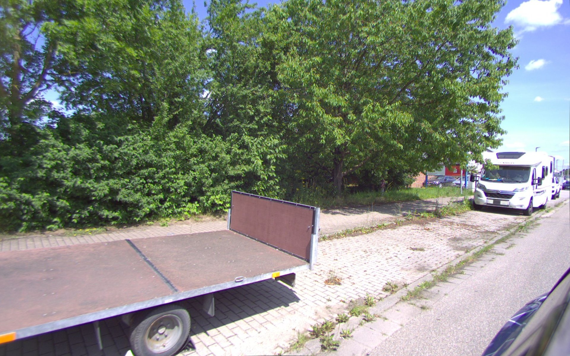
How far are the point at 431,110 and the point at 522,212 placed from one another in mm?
6612

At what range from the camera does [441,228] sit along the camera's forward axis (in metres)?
8.42

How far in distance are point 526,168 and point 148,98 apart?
56.4 feet

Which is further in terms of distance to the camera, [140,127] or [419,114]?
[419,114]

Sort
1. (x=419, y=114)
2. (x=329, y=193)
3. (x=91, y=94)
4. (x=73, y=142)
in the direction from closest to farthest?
(x=73, y=142) < (x=419, y=114) < (x=91, y=94) < (x=329, y=193)

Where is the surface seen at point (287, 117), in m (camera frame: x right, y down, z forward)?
(0.23, -1.99, 10.76)

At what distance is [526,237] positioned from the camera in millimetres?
7543

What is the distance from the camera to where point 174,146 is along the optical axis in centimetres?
735

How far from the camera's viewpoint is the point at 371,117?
324 inches

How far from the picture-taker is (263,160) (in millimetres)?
9328

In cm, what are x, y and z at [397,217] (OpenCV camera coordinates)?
(369, 130, 932)

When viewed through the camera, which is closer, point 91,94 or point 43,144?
point 43,144

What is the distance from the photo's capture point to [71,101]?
10.6m

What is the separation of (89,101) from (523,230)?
14667 millimetres

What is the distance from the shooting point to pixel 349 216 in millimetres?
9152

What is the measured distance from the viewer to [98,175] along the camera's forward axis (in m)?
6.07

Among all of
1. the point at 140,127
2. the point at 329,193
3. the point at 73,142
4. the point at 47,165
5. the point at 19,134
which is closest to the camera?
the point at 47,165

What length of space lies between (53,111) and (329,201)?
8.97 meters

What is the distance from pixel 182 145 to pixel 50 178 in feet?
10.1

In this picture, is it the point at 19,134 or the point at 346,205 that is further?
the point at 346,205

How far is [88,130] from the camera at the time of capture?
19.8ft

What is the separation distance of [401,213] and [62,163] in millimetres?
9816

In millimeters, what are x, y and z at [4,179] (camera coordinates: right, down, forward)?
(-5545, 89, 5909)
